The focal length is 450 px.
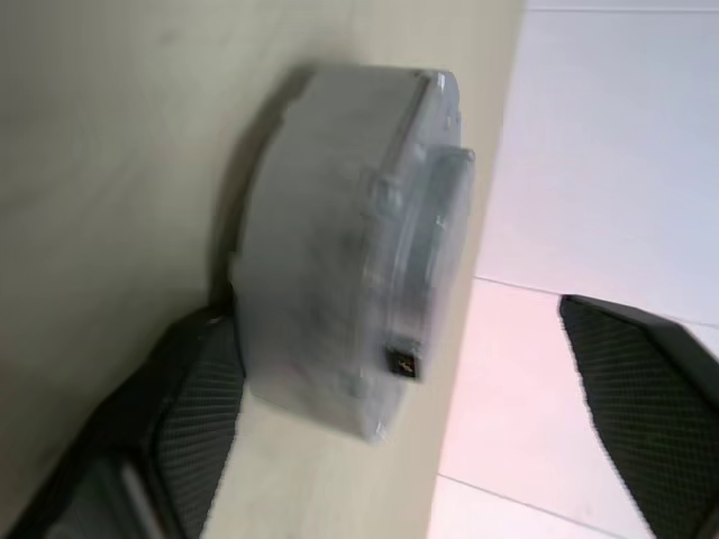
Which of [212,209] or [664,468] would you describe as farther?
[212,209]

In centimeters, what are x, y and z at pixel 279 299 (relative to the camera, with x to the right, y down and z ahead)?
(-1.5, 0.5, 8.6)

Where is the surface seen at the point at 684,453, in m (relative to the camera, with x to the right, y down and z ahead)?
(0.048, 0.026, 0.064)

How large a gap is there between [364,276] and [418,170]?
2.4cm

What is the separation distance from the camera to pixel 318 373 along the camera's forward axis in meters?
0.091

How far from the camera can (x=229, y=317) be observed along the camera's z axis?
0.267 ft

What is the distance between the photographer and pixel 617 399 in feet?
0.264

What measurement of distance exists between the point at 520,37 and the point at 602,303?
61.8 cm

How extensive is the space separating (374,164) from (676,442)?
65mm

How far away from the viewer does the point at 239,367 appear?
85mm

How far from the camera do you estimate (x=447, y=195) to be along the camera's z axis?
0.286 ft

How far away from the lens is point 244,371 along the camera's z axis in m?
0.092

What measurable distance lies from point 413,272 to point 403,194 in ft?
0.047

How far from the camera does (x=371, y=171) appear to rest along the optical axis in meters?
0.079

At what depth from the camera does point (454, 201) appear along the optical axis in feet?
0.291

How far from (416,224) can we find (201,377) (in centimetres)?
4.5

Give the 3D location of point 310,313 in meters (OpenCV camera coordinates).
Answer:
(-0.008, 0.008, 0.082)

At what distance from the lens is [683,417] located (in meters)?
0.063
